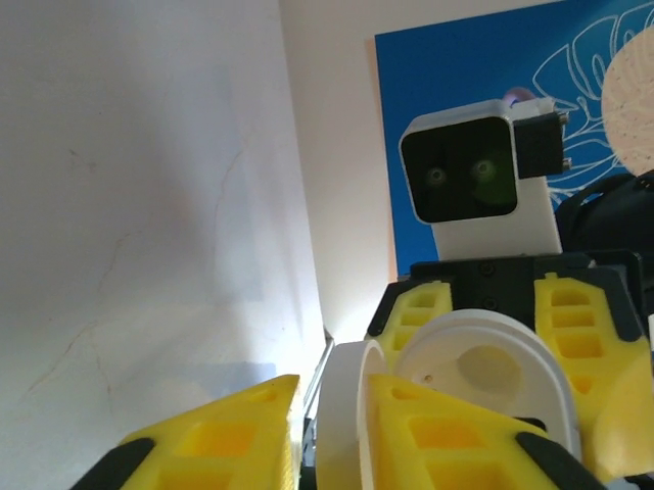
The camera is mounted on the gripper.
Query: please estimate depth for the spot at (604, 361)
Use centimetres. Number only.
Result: 10.1
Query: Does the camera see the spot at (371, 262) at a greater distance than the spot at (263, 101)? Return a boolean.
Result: true
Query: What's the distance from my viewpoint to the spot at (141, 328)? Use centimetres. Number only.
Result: 23.1
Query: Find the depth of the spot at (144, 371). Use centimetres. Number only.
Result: 23.1
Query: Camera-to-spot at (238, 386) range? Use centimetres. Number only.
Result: 34.5
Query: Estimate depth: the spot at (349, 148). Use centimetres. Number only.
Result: 66.0
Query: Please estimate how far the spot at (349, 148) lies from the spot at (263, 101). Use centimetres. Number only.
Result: 22.3
